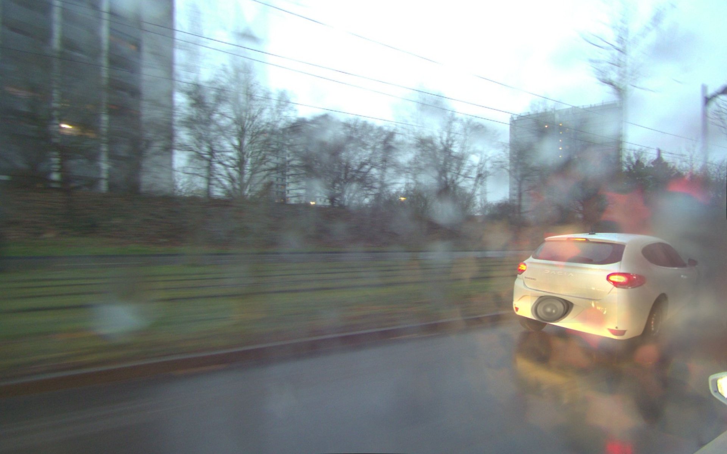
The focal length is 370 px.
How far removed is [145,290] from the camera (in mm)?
7504

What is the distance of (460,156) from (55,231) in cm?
3319

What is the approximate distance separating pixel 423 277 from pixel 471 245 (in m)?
22.7

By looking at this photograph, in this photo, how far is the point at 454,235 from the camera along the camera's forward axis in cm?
3415

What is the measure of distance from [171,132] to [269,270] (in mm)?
14210

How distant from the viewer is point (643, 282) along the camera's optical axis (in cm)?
440

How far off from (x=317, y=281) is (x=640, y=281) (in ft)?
22.5

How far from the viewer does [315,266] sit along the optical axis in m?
13.2

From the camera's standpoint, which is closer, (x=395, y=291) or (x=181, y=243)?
(x=395, y=291)

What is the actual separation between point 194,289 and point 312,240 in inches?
734

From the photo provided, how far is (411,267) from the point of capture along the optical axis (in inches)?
516

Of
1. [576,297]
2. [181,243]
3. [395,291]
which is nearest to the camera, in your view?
[576,297]

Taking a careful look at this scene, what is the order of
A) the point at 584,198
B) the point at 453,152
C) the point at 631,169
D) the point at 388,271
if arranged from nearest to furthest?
the point at 388,271 < the point at 631,169 < the point at 453,152 < the point at 584,198

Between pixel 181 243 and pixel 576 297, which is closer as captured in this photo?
pixel 576 297

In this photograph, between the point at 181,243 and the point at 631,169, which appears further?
the point at 631,169

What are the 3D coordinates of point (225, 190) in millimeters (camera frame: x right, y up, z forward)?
(-11125, 3026, 29544)

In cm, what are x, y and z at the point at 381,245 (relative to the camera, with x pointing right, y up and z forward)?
(112, -113, 2826)

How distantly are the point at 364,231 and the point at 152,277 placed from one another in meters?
21.0

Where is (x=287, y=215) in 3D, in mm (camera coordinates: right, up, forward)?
(-6125, 1080, 29116)

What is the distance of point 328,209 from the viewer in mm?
31845

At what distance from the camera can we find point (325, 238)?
1072 inches

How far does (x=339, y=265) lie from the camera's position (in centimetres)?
1353

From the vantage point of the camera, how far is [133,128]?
83.2 feet
